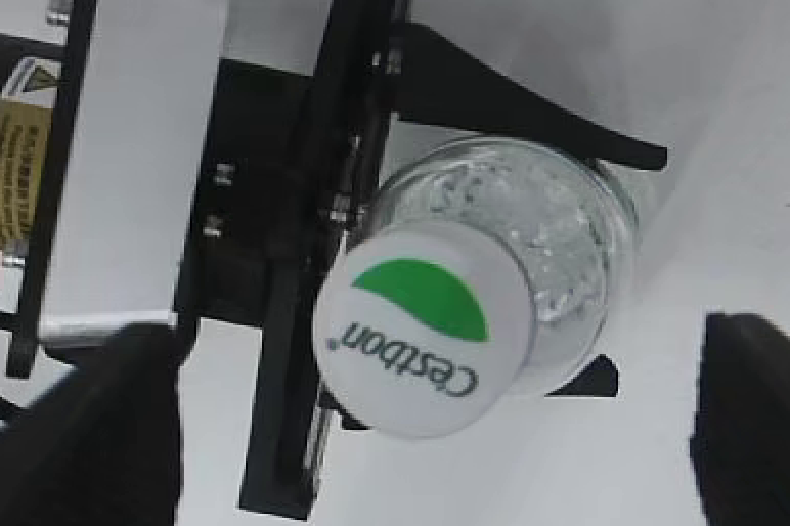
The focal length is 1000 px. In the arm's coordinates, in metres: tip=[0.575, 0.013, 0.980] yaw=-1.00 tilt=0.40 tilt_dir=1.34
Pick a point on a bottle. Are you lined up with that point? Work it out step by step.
Bottle: at (484, 279)
Going straight down, the gripper lands at: (488, 336)
Error right in the picture: about -0.001 m
Error up in the picture: about 0.008 m
Picture right, in the arm's axes = (cos(yaw), sin(yaw)) = (cos(-1.00), sin(-1.00)) = (0.540, -0.841)
Picture up, in the arm's axes = (-sin(yaw), cos(yaw)) = (0.841, 0.540)
Move = error right * picture right + error up * picture up = -0.001 * (0.540, -0.841) + 0.008 * (0.841, 0.540) = (0.006, 0.005) m
Goal = tip + move = (0.575, 0.013) + (0.006, 0.005) = (0.581, 0.018) m
Length of the move = sqrt(0.006^2 + 0.005^2) = 0.008 m
Lined up (within 0.02 m)? 0.008 < 0.02, so yes
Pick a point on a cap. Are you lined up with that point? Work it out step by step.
Cap: at (426, 316)
Going straight down, the gripper lands at: (488, 336)
Error right in the picture: about -0.009 m
Error up in the picture: about 0.003 m
Picture right, in the arm's axes = (cos(yaw), sin(yaw)) = (cos(-1.00), sin(-1.00)) = (0.540, -0.841)
Picture up, in the arm's axes = (-sin(yaw), cos(yaw)) = (0.841, 0.540)
Move = error right * picture right + error up * picture up = -0.009 * (0.540, -0.841) + 0.003 * (0.841, 0.540) = (-0.002, 0.009) m
Goal = tip + move = (0.575, 0.013) + (-0.002, 0.009) = (0.573, 0.022) m
Length of the move = sqrt((-0.002)^2 + 0.009^2) = 0.009 m
Lined up (within 0.02 m)? 0.009 < 0.02, so yes
